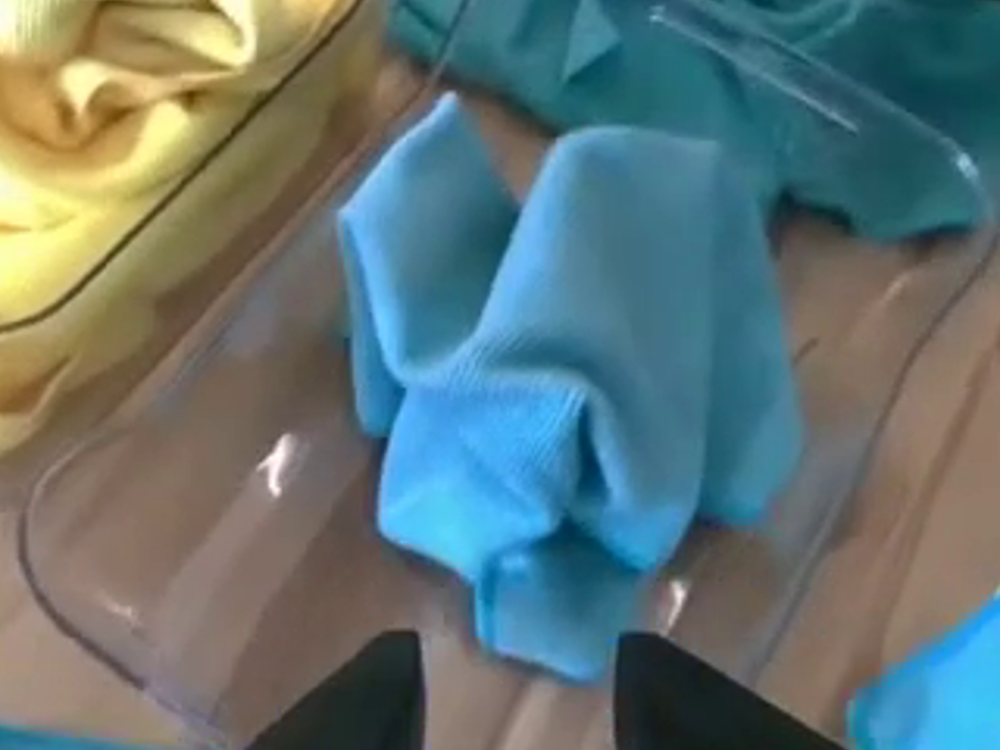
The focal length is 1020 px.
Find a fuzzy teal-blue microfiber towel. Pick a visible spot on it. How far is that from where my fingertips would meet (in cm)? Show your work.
Where the fingertips would meet: at (533, 687), depth ≈ 11.0 cm
Fuzzy teal-blue microfiber towel: at (567, 329), depth ≈ 26.5 cm
Forward = object depth − fingertip depth = 26.5 − 11.0 = 15.5 cm
Right of the fingertips ≈ 2.3 cm
Down from the fingertips ≈ -6.6 cm
Distance = √(forward² + right² + down²) = √(15.5² + 2.3² + (-6.6)²) = 17.0 cm
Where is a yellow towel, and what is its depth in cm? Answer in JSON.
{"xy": [10, 76], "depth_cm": 27.8}
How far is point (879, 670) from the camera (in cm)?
34.3
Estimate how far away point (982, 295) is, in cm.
40.4
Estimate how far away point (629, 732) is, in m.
0.096
